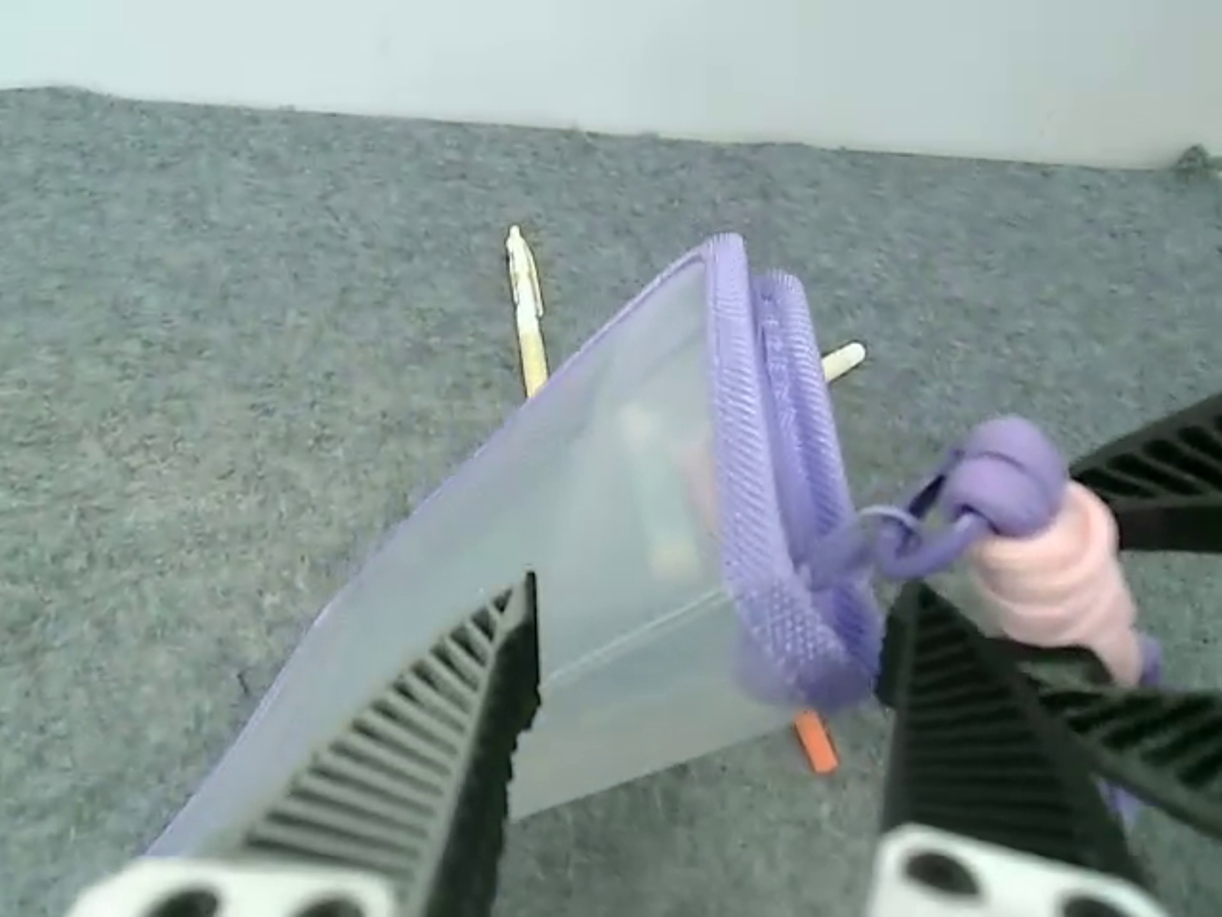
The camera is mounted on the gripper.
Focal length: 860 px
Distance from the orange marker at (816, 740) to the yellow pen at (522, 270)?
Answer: approx. 260 millimetres
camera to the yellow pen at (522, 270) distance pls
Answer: approx. 437 millimetres
